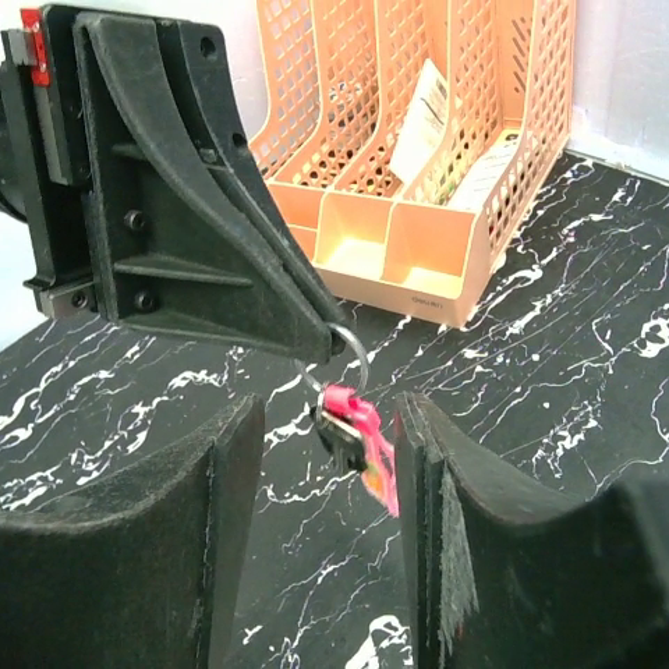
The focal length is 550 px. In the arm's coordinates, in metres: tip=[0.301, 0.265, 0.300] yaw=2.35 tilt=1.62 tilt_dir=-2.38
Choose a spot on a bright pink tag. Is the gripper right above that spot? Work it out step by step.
Bright pink tag: at (375, 448)
Spot straight below the gripper: (456, 650)
Gap right in the image ≈ 0.001 m
Gap up in the image ≈ 0.019 m
Image right, in the arm's axes = (cos(yaw), sin(yaw)) = (cos(2.35), sin(2.35)) = (-0.703, 0.711)
Image up, in the arm's axes = (-sin(yaw), cos(yaw)) = (-0.711, -0.703)
Move = gap right × image right + gap up × image up = 0.001 × (-0.703, 0.711) + 0.019 × (-0.711, -0.703) = (-0.014, -0.013) m
New position = tip + move = (0.301, 0.265) + (-0.014, -0.013) = (0.287, 0.252) m
Length of the move = √((-0.014)² + (-0.013)²) = 0.019 m
Lined up (within 0.02 m)? 0.019 < 0.02, so yes
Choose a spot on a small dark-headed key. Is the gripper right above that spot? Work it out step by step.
Small dark-headed key: at (346, 431)
Spot straight below the gripper: (456, 650)
Gap right in the image ≈ -0.009 m
Gap up in the image ≈ 0.023 m
Image right, in the arm's axes = (cos(yaw), sin(yaw)) = (cos(2.35), sin(2.35)) = (-0.703, 0.711)
Image up, in the arm's axes = (-sin(yaw), cos(yaw)) = (-0.711, -0.703)
Move = gap right × image right + gap up × image up = -0.009 × (-0.703, 0.711) + 0.023 × (-0.711, -0.703) = (-0.010, -0.023) m
New position = tip + move = (0.301, 0.265) + (-0.010, -0.023) = (0.291, 0.242) m
Length of the move = √((-0.010)² + (-0.023)²) = 0.025 m
Lined up (within 0.02 m)? 0.025 ≥ 0.02, so no
